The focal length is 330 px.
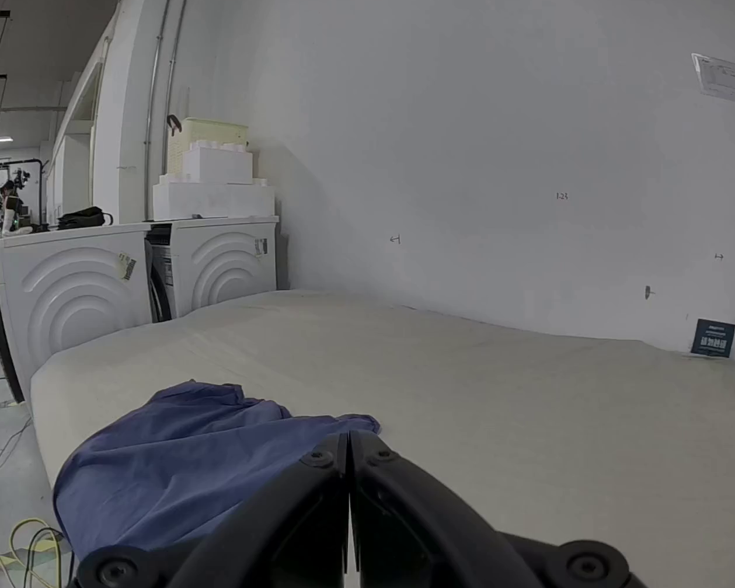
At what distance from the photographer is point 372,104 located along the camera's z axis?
1.293 m

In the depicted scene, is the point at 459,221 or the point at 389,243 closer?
the point at 459,221

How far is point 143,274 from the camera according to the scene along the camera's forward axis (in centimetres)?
101.9

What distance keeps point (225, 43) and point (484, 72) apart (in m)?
1.911

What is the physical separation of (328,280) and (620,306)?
1244 millimetres

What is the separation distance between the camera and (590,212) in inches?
36.46

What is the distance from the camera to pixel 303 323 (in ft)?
3.374

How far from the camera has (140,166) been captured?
63.77 inches

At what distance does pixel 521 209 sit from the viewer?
1.060 m

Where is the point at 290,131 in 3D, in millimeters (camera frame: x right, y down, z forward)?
(-398, -852, 1572)

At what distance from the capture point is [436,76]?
1.114m

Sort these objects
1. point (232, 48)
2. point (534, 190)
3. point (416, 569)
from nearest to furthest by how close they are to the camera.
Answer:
point (416, 569), point (534, 190), point (232, 48)

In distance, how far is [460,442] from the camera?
47.8cm

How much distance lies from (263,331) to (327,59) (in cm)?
134.0

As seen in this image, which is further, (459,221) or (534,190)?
(459,221)

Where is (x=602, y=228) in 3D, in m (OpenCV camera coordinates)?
(0.781, -0.214, 0.914)

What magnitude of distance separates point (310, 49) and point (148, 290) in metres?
1.411

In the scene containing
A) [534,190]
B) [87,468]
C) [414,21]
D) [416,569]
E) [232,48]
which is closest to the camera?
[416,569]

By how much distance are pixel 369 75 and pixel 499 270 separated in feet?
3.288

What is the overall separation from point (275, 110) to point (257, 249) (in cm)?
82.4

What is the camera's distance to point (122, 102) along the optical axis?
1.428 m

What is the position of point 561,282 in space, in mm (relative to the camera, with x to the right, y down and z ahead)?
(668, -39, 1022)

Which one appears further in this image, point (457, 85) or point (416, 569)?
point (457, 85)
